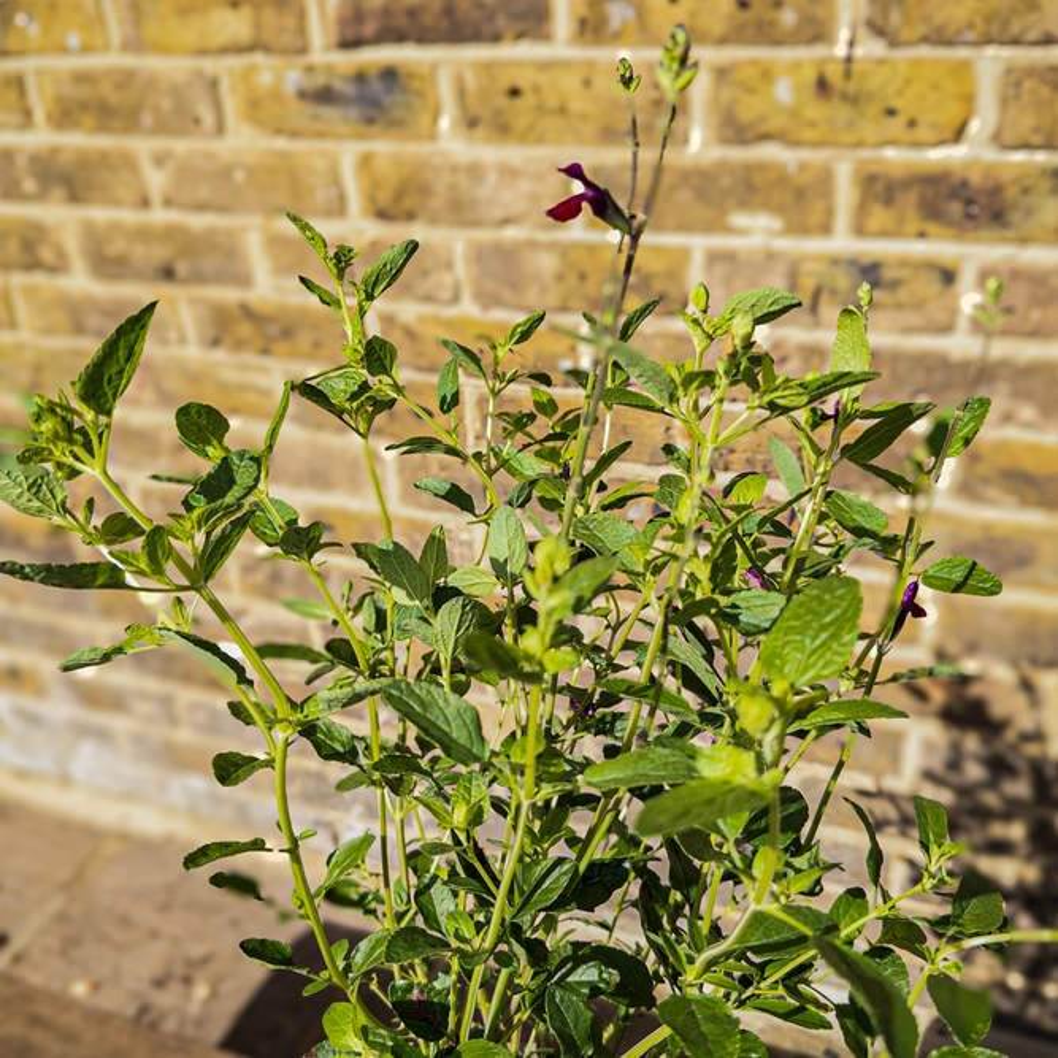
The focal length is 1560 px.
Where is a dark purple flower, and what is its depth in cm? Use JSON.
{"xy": [590, 202], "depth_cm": 61.7}
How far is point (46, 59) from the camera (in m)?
1.392
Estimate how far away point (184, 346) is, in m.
1.492
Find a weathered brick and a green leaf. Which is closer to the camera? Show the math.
Weathered brick: at (846, 100), depth ≈ 112.9 cm
Green leaf: at (643, 770), depth ≈ 56.6 cm
Comparison: 56.6 < 112.9
Closer to the camera: green leaf
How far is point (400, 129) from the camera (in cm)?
127.8
